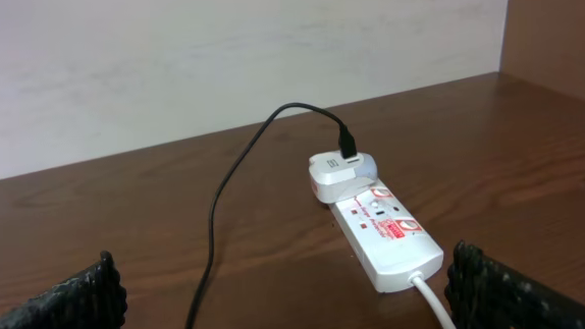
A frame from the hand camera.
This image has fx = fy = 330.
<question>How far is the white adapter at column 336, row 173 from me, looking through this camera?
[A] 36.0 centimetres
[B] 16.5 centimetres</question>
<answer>A</answer>
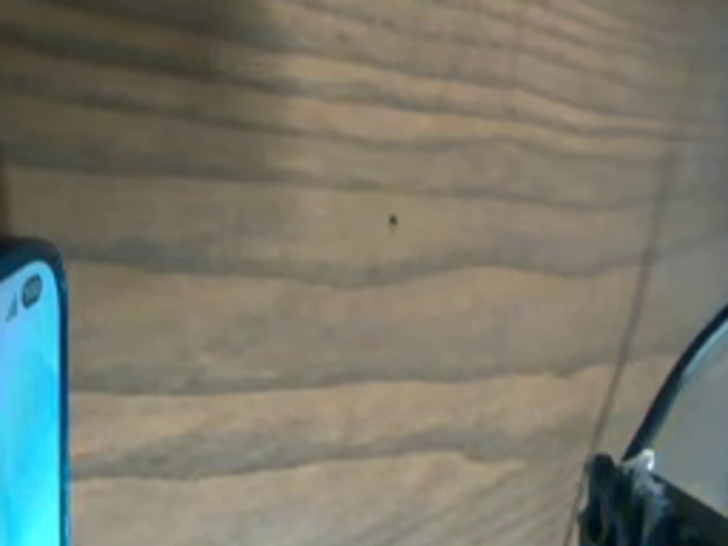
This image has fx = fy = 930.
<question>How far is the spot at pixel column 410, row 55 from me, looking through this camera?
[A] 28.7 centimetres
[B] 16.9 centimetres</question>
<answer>B</answer>
